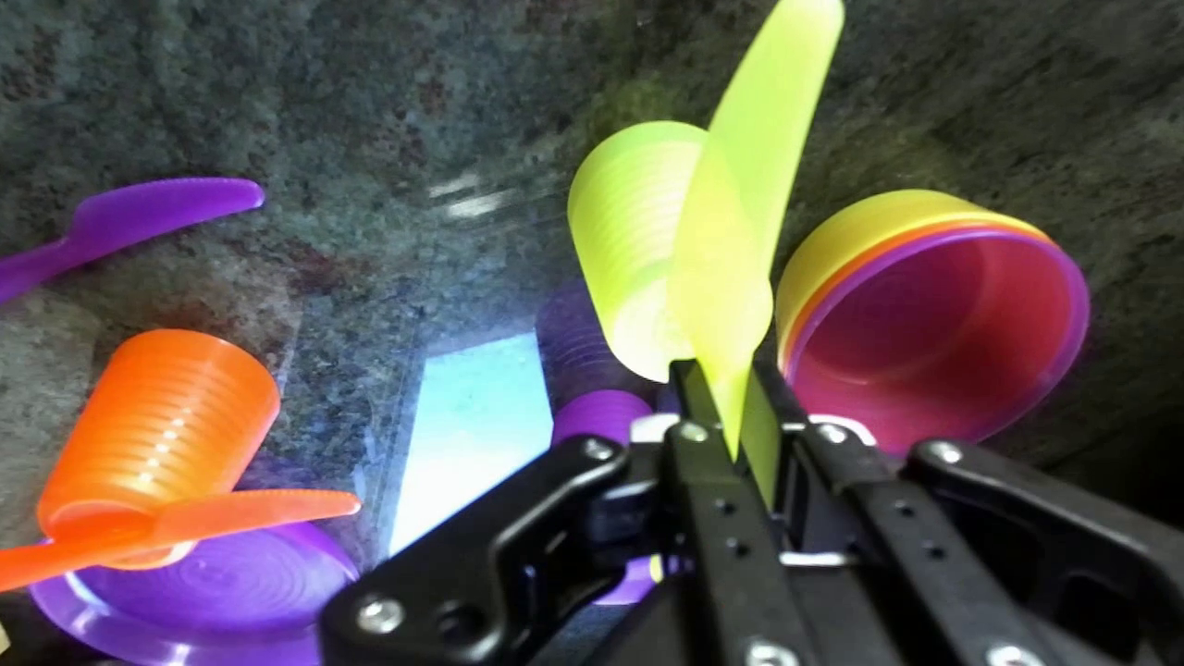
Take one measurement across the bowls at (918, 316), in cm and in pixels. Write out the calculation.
Real size ~ 12.2 cm
Endpoints: (796, 252), (1054, 388)
Apparent size = sqrt((1054 - 796)**2 + (388 - 252)**2) = 292 px
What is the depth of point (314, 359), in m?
0.329
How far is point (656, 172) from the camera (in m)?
0.240
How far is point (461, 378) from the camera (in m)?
0.344
